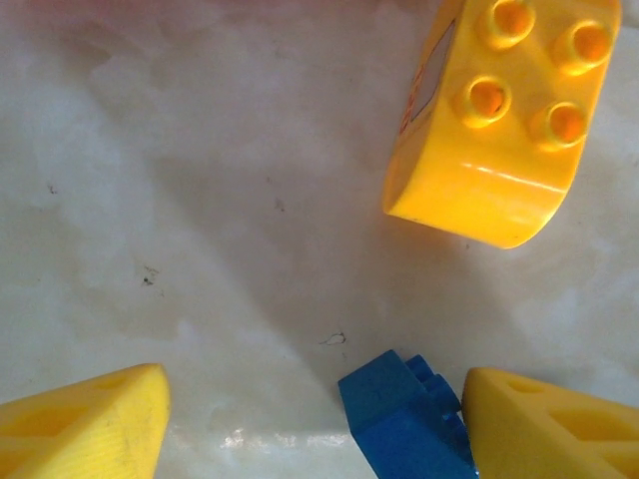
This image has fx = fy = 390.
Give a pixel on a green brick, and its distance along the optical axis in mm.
no green brick visible

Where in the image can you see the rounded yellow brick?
499,120

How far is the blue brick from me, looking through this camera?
about 86mm

